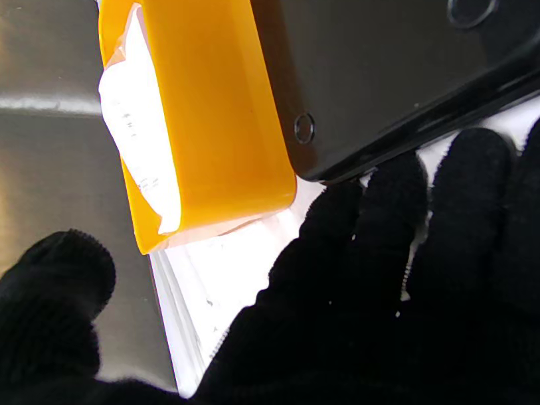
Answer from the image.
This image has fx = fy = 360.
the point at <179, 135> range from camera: 15.9 cm
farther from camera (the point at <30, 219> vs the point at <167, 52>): The point at <30, 219>
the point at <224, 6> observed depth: 18.1 cm
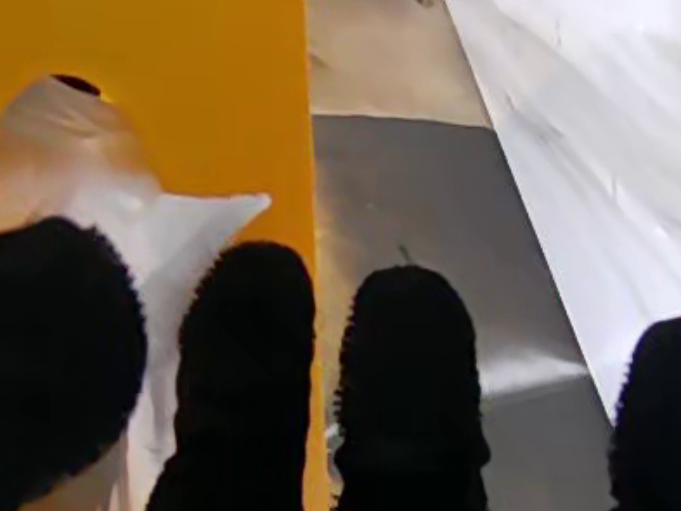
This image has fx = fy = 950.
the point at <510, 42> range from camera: 55.3 cm
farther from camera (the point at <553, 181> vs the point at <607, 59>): The point at <553, 181>
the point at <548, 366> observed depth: 58.5 cm
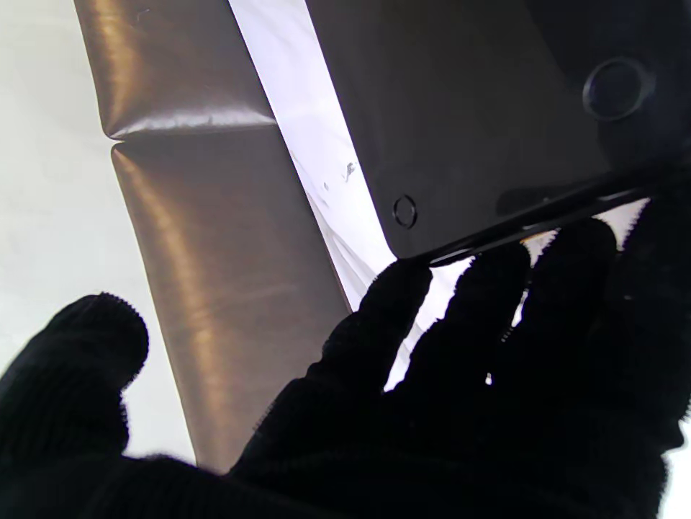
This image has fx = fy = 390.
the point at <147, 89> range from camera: 43.0 cm
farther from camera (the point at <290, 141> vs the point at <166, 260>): The point at <290, 141>
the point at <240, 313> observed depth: 39.0 cm
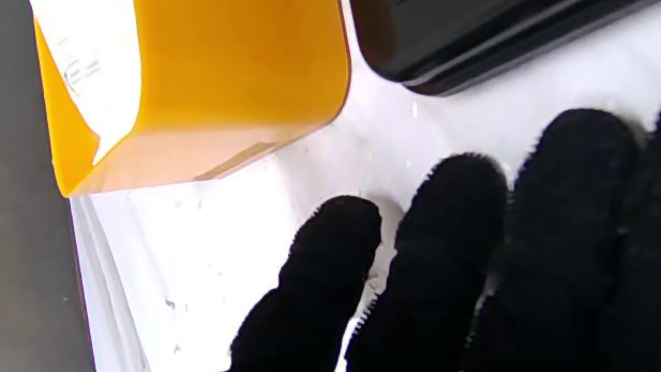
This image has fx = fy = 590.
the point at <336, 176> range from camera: 17.2 cm
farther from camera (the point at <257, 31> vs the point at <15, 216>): The point at <15, 216>
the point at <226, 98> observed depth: 14.7 cm
